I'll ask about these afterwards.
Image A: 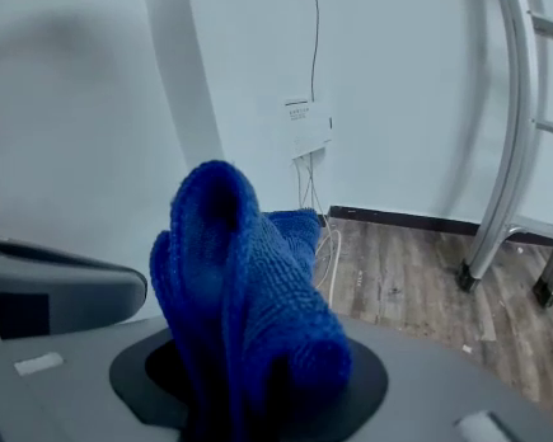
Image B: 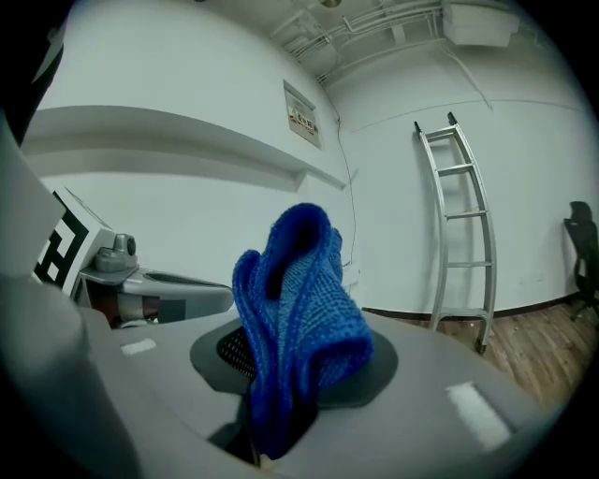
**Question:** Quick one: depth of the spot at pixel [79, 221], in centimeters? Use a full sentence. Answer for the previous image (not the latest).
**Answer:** The depth of the spot at pixel [79, 221] is 21.2 cm.

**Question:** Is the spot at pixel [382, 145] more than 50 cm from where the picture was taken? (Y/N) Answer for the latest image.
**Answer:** Y

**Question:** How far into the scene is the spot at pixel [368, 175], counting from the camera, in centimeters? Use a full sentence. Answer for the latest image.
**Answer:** Relative to the camera, the spot at pixel [368, 175] sits at a depth of 127.4 cm.

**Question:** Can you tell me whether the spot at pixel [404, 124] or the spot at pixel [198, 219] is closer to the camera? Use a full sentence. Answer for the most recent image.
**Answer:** Of the spot at pixel [404, 124] and the spot at pixel [198, 219], the camera is closer to the spot at pixel [198, 219].

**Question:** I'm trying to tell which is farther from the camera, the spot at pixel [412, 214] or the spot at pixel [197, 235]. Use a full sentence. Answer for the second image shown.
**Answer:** Out of the spot at pixel [412, 214] and the spot at pixel [197, 235], the one further from the camera is the spot at pixel [412, 214].

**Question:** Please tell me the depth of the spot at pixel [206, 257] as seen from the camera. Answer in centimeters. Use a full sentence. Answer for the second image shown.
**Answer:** The distance between the lens and the spot at pixel [206, 257] is 53.8 cm.

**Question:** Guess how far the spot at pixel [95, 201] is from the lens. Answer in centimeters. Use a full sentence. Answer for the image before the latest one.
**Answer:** The distance between the lens and the spot at pixel [95, 201] is 23.4 cm.

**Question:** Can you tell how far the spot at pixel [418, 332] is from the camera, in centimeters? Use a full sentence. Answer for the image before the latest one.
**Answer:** The range from the camera to the spot at pixel [418, 332] is 55.6 cm.

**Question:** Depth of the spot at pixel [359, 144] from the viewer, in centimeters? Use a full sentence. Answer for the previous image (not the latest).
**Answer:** The estimated depth of the spot at pixel [359, 144] from the camera is 90.0 cm.

